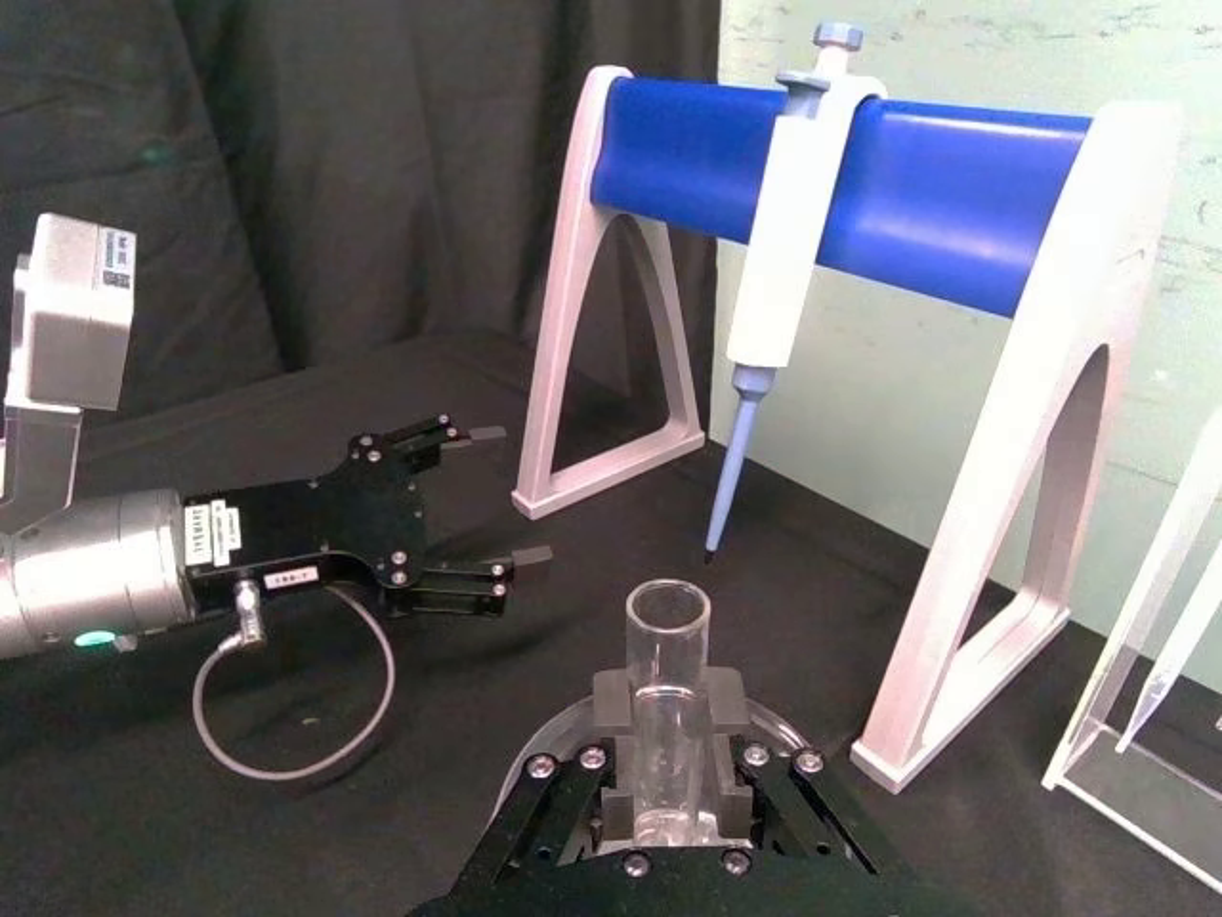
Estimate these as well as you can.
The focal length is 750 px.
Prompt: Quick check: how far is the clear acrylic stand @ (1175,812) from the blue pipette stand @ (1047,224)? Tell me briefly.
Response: Roughly 25.5 cm.

